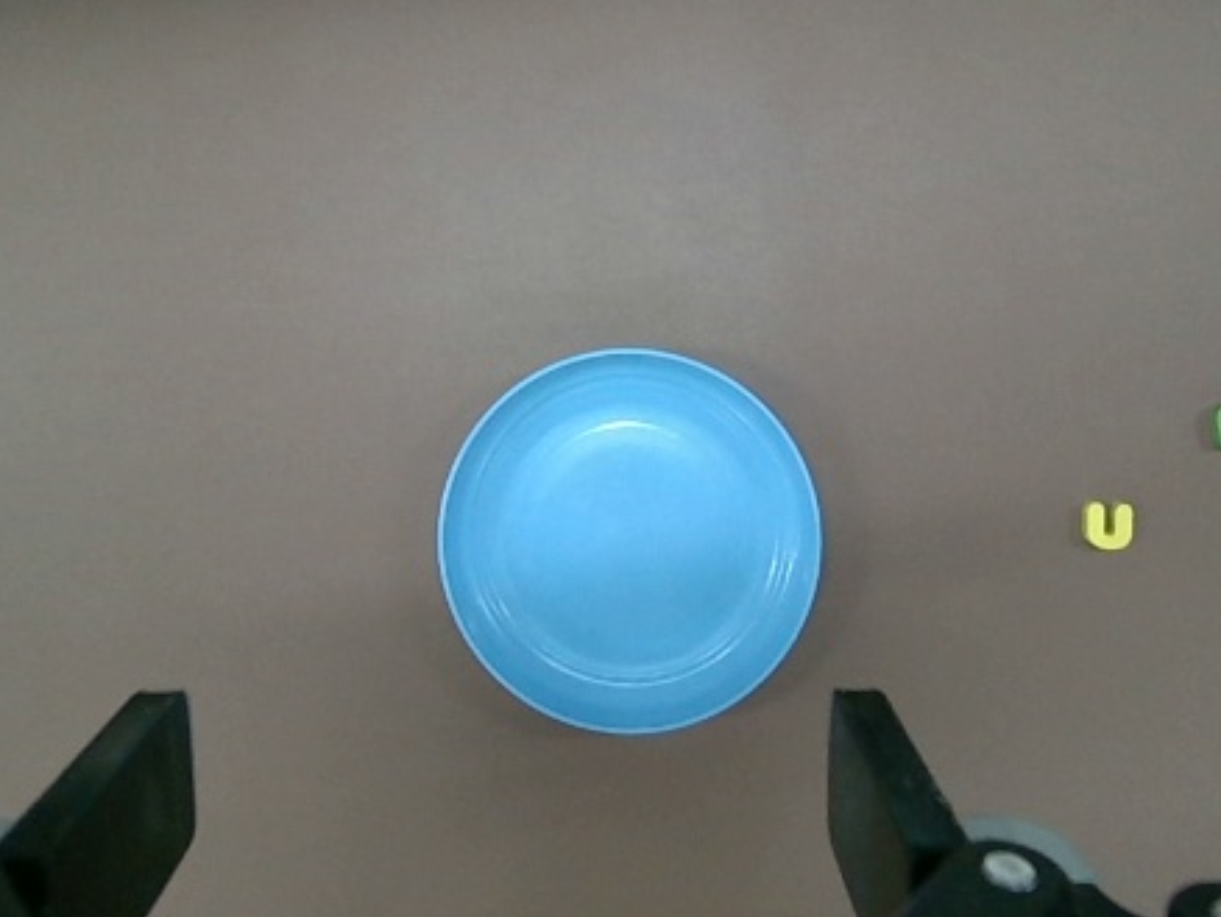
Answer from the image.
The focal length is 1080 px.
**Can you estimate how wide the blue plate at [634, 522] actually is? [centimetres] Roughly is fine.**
20

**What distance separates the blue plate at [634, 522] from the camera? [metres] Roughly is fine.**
0.58

